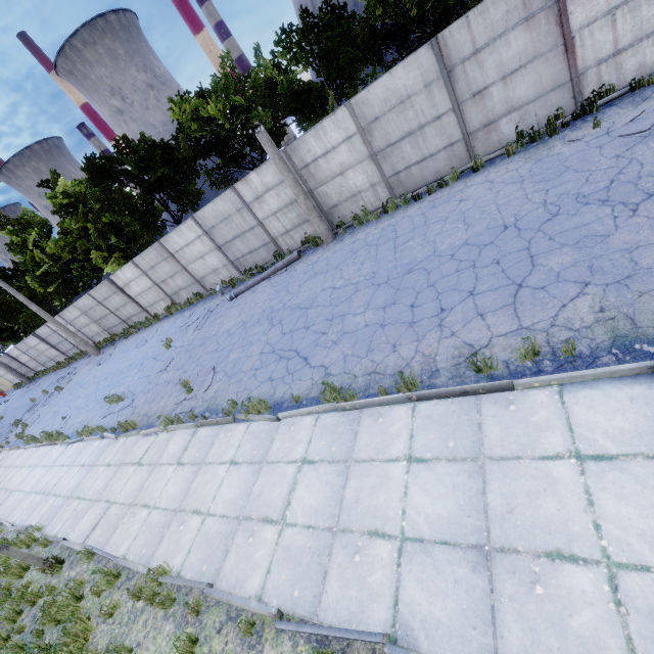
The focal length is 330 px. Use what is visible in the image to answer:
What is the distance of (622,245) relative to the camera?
17.4 ft

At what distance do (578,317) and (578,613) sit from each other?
3646 mm

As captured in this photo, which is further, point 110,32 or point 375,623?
point 110,32

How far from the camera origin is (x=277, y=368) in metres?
8.62

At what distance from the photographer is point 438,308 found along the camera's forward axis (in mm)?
6738

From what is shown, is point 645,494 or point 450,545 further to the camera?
point 450,545

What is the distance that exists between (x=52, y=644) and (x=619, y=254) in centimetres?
1203

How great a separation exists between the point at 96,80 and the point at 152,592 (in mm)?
110090

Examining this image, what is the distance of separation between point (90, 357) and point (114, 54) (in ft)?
293

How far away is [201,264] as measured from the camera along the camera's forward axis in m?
17.7

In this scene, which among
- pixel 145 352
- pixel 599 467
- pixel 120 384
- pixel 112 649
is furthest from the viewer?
pixel 145 352

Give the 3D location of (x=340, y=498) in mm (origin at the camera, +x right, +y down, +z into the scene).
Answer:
(206, 2560, 4891)

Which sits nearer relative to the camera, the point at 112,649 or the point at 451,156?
the point at 112,649

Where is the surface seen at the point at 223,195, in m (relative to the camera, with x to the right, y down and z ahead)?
(-4.59, -5.81, 14.46)

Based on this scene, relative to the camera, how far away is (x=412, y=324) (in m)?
6.84

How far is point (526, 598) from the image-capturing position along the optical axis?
3.07 meters

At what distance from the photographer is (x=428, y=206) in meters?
10.6

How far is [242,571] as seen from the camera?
4.93 meters

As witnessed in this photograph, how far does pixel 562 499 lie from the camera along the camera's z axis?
345 centimetres

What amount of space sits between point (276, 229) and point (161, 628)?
13475mm

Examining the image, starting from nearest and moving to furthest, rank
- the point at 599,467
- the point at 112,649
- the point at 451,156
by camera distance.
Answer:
the point at 599,467 → the point at 112,649 → the point at 451,156

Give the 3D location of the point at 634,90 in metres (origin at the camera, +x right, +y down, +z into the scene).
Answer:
(8.03, -6.18, 8.55)

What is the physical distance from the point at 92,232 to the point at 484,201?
24.1 metres
